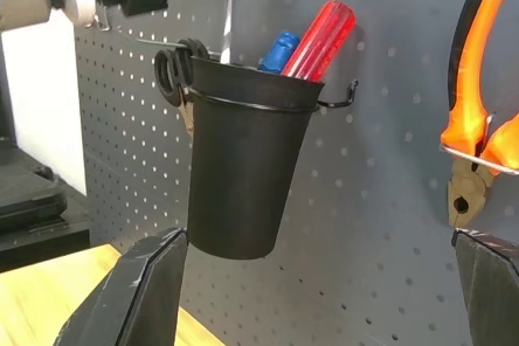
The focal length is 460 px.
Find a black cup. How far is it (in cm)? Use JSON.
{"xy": [251, 113], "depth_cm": 26.1}
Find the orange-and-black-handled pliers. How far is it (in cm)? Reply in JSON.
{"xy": [483, 157], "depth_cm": 23.7}
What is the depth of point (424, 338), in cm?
32.1
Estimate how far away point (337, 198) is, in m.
0.35
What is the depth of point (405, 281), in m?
0.32
